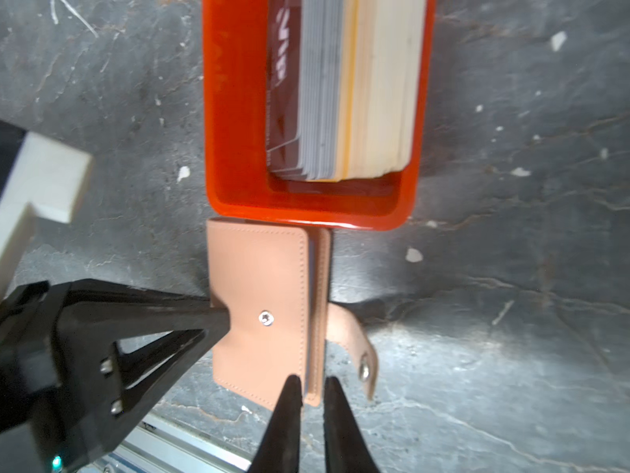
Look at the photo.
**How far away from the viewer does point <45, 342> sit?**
Roughly 101mm

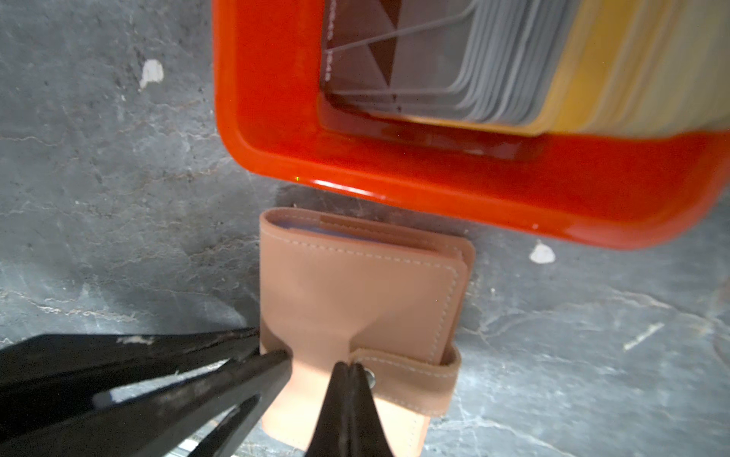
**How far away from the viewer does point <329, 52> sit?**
Roughly 78mm

